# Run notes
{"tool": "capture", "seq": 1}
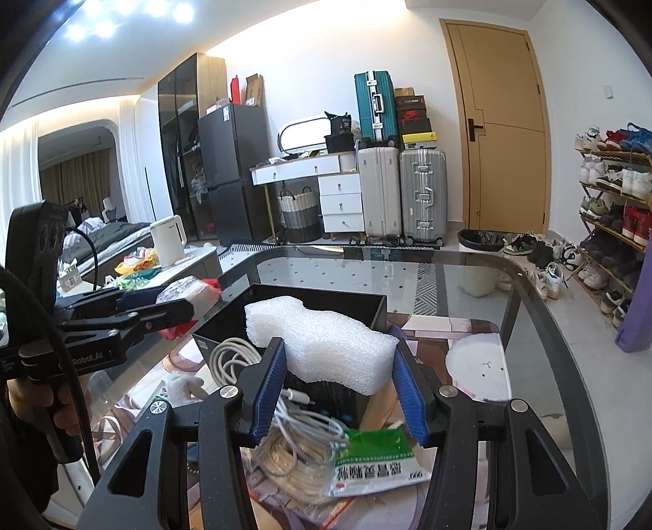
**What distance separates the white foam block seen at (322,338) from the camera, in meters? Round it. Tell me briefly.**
Close to 0.1m.

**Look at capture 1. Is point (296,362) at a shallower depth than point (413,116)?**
yes

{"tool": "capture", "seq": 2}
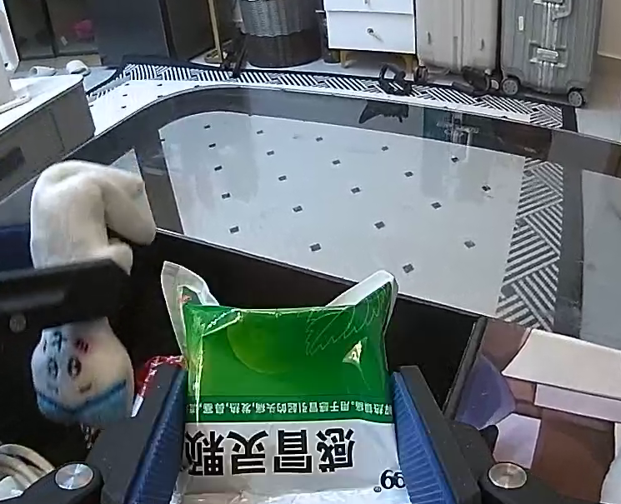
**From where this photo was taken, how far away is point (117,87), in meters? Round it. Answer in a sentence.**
The depth is 2.2m.

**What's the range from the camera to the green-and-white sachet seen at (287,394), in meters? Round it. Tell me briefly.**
Approximately 0.1m.

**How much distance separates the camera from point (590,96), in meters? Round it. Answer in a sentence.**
I'd say 1.8m.

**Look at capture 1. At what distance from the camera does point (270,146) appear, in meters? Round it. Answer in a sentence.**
It's roughly 2.5m from the lens.

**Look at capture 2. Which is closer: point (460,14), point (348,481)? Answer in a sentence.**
Point (348,481) is nearer the lens.

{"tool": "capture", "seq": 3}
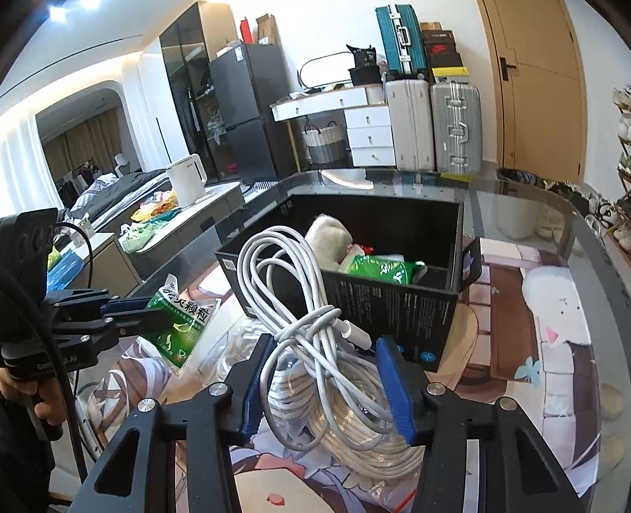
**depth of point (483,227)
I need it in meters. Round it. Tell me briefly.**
Roughly 0.3m from the viewpoint.

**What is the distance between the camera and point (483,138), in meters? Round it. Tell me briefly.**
About 1.7m.

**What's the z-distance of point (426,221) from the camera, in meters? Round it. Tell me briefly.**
0.2m from the camera.

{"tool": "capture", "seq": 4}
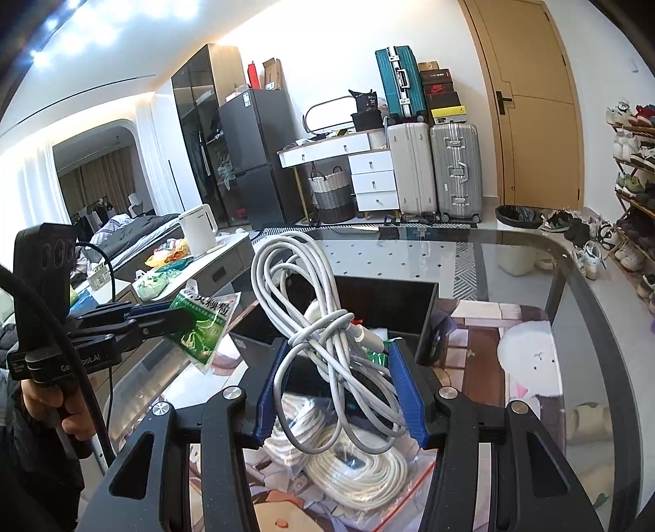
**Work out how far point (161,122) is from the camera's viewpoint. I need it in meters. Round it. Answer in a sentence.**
It's 2.4m away.

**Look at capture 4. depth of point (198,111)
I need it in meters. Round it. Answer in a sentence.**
I'd estimate 2.2m.

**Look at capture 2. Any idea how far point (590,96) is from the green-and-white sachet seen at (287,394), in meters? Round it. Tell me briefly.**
Somewhere around 2.2m.

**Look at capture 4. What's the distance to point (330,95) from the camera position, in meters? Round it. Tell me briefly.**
Estimated at 2.0m.

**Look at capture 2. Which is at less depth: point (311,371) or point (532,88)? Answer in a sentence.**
I'd say point (311,371).

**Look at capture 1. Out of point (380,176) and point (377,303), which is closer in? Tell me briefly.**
Closer: point (377,303)

